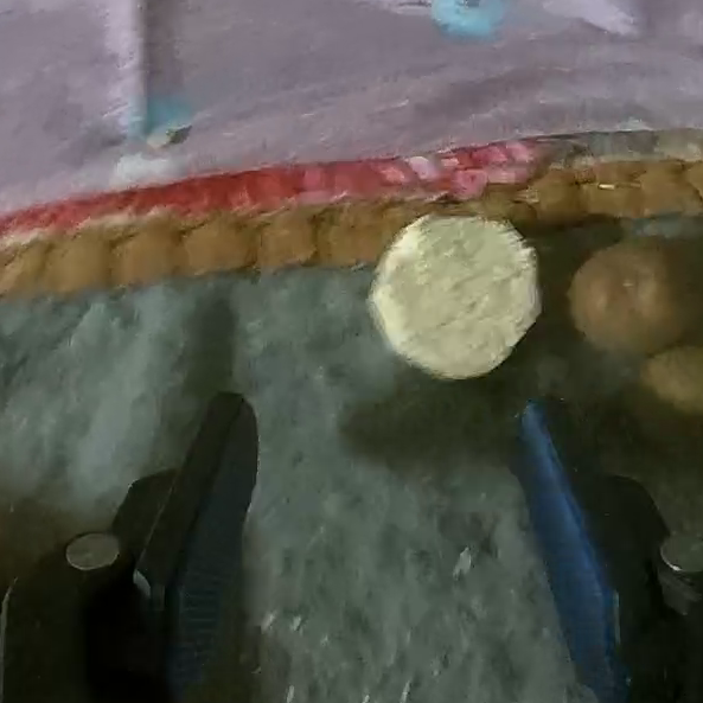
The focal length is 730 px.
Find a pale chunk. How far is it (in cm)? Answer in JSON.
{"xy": [452, 291], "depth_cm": 13.3}
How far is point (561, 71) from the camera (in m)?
0.18
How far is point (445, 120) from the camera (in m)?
0.17
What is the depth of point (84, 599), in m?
0.07
